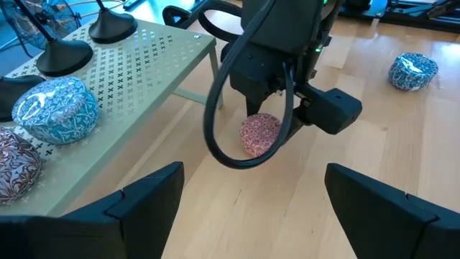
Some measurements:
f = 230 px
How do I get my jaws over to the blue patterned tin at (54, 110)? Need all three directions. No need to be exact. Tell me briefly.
Move 0.16 meters left, 0.01 meters up and 0.09 meters forward.
